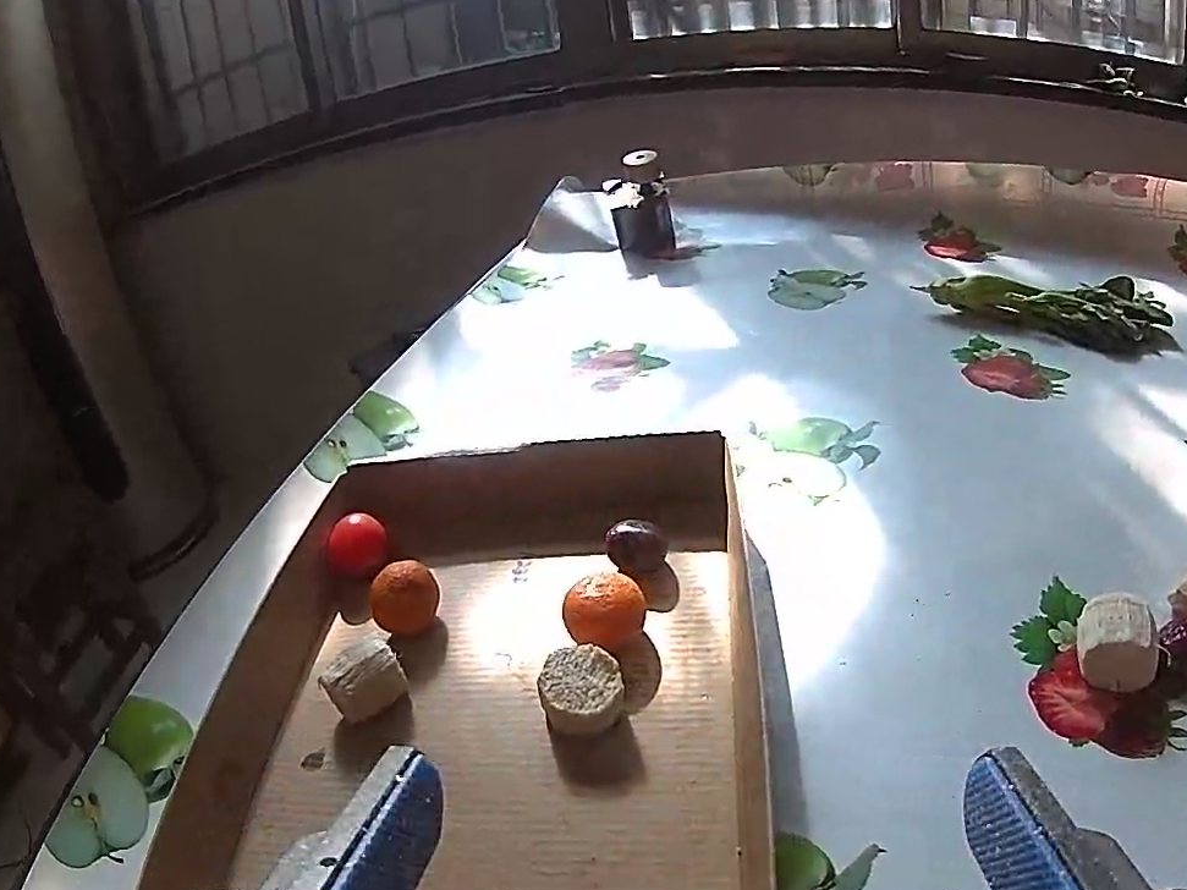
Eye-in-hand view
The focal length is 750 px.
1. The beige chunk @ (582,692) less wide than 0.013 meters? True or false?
false
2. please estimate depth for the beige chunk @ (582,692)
roughly 0.258 meters
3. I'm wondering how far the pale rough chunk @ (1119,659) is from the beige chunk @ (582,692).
roughly 0.199 meters
